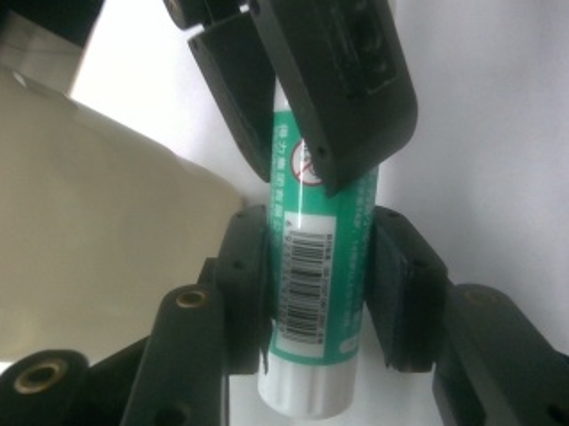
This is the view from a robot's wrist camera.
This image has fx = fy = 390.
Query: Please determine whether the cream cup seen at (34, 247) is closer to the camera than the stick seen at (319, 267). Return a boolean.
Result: False
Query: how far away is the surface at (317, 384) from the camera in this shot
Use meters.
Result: Its depth is about 0.082 meters.
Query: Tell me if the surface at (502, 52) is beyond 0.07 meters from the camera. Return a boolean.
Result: True
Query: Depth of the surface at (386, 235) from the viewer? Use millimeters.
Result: Looks like 81 millimeters.
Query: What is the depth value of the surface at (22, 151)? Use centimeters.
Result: I'd estimate 10.2 centimeters.
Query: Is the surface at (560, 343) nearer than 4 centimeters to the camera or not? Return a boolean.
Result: False
